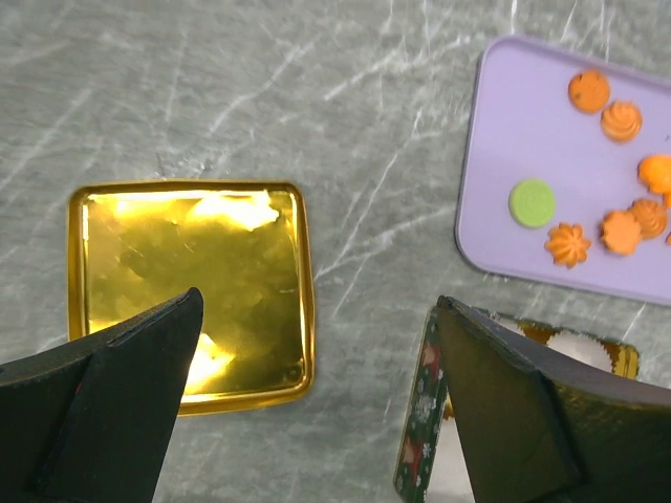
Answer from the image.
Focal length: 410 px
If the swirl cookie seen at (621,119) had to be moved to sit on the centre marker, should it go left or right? Left
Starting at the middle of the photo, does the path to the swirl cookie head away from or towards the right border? Towards
